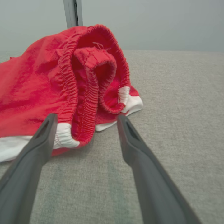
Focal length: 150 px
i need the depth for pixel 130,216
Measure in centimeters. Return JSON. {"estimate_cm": 11.7}
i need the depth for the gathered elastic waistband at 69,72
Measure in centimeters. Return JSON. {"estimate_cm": 14.1}
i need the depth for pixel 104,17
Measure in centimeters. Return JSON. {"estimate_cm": 56.9}
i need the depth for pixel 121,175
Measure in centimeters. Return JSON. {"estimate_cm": 13.7}
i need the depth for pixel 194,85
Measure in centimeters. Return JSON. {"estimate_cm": 24.2}
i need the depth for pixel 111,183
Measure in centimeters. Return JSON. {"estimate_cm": 13.1}
